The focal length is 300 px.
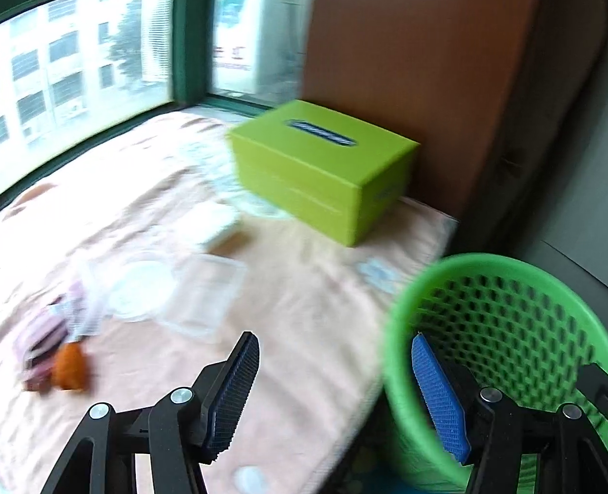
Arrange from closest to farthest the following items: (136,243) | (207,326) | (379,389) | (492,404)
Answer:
(492,404), (379,389), (207,326), (136,243)

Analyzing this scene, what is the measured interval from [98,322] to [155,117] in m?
0.614

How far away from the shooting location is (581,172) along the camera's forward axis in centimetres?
37.8

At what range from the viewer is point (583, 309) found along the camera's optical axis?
0.730 ft

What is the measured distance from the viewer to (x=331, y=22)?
13.27 inches

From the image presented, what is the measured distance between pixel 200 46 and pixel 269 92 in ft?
1.155

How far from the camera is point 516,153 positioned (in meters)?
0.524

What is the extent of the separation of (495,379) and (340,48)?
535 millimetres

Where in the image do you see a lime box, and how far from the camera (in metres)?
(322, 169), 0.298 metres

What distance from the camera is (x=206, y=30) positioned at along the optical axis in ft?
2.048

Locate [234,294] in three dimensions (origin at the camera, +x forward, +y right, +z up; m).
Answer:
(0.286, -0.068, -0.046)

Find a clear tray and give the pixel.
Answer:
[205, 293]

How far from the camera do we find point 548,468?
0.134 ft

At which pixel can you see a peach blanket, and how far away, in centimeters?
(315, 320), 26.7 centimeters

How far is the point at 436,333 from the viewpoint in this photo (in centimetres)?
34.1

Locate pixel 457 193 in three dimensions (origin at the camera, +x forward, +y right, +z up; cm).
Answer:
(37.6, 21.2, 7.8)

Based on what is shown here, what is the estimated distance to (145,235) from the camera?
1.126 feet

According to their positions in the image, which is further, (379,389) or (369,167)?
(369,167)

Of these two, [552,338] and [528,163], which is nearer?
[552,338]

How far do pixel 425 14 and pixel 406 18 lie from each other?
26mm
